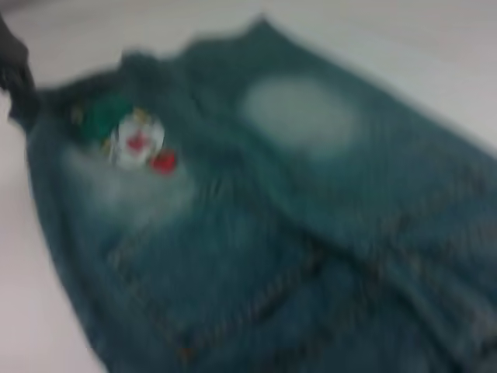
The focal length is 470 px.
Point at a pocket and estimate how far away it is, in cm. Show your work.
Pixel: (210, 272)
Edge pixels: (141, 312), (282, 224)
Size in pixels = √((282 - 141)² + (312 - 224)²) = 166 px
Real size ≈ 11.9 cm
Distance from the camera = focal length · real size / size in pixels = 470 · 11.9 / 166 = 33.7 cm
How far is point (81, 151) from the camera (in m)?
0.451
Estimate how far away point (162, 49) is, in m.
0.618
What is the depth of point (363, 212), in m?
0.355
